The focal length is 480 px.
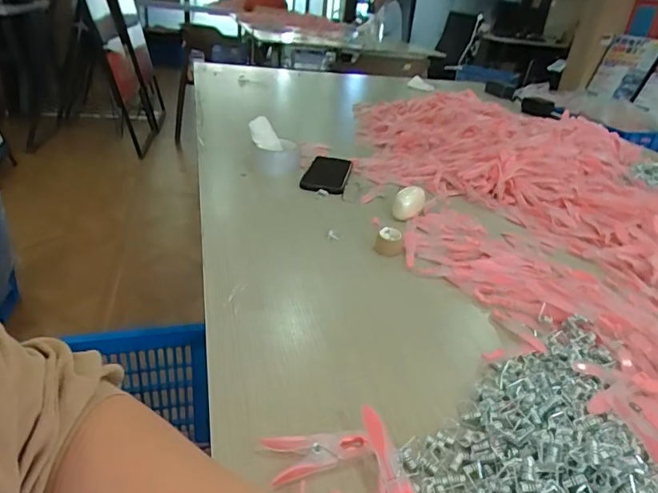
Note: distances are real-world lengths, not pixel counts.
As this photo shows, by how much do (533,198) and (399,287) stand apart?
0.366m

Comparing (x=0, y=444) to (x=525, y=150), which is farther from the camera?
(x=525, y=150)

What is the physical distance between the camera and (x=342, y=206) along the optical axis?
70.7cm

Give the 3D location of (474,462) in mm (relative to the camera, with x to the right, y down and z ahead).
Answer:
(105, 156, 346)

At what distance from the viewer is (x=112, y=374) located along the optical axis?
0.319 meters

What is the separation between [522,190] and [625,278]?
24.0cm

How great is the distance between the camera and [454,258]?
0.600m

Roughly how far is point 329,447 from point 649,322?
1.248 ft

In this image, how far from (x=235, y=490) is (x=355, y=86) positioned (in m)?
1.769

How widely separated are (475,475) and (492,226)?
0.446 m

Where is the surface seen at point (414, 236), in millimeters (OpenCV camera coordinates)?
(114, -13, 639)

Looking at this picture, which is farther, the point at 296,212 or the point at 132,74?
the point at 132,74

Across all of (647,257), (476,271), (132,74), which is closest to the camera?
(476,271)

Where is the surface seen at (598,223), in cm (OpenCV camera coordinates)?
(40.7, -3.4, 72.4)

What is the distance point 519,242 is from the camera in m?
0.681

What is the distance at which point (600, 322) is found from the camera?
48.6 centimetres

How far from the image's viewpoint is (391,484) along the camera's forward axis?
31.4cm

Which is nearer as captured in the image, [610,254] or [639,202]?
[610,254]

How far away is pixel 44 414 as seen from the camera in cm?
25.4

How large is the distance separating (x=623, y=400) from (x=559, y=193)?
1.604 feet

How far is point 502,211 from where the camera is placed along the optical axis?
0.775 m

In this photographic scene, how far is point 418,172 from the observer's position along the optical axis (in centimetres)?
85.2

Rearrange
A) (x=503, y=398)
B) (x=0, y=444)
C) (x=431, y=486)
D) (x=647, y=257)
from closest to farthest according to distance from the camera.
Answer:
(x=0, y=444) → (x=431, y=486) → (x=503, y=398) → (x=647, y=257)
